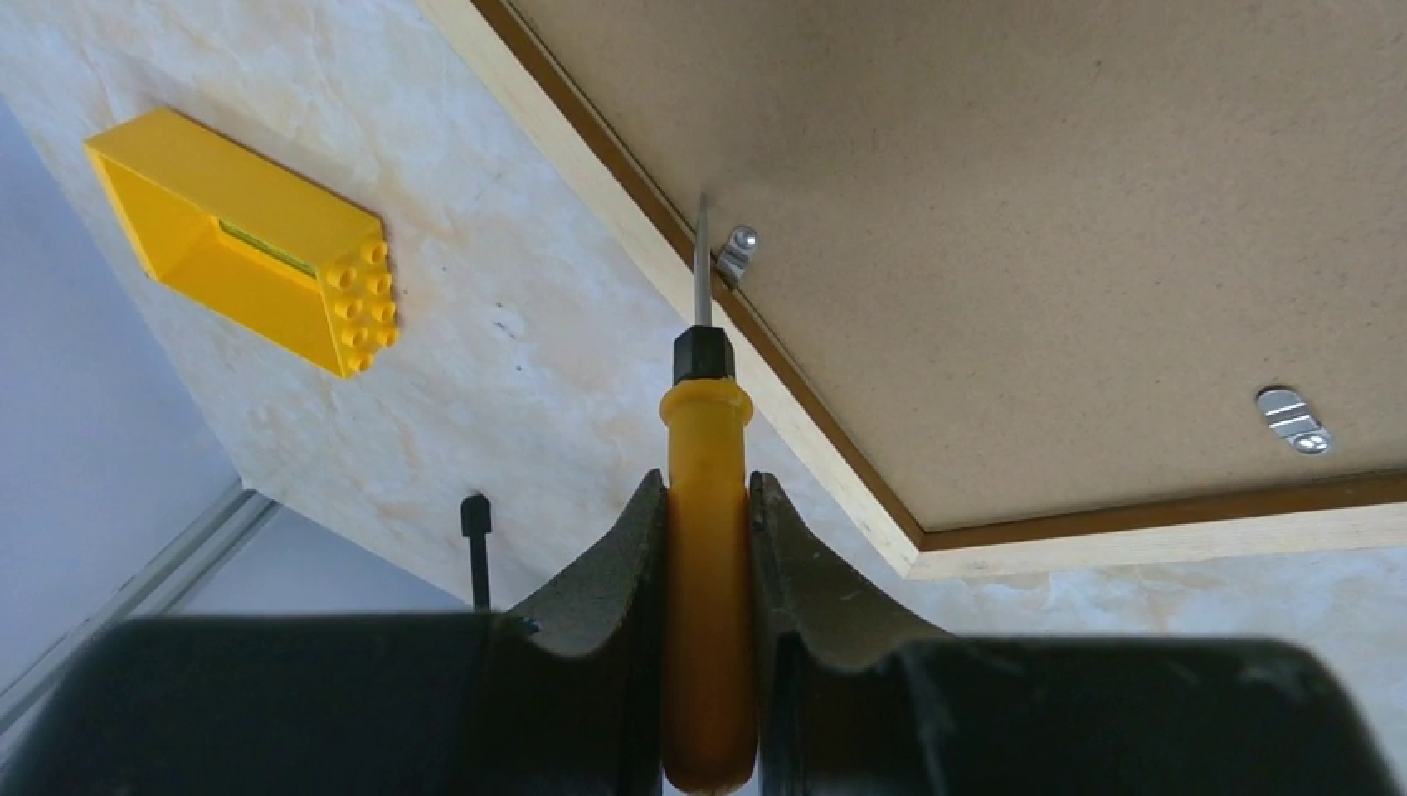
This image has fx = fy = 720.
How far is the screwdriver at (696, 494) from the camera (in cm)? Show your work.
Real size: about 1.4 cm
Edges: (668, 495), (746, 494)
Size in pixels = sqrt((746 - 668)^2 + (495 - 494)^2) = 78 px
Depth = focal length * real size / size in pixels = 720 * 1.4 / 78 = 12.9 cm
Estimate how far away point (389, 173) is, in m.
0.24
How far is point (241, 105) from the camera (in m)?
0.25
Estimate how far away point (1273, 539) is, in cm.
17.4
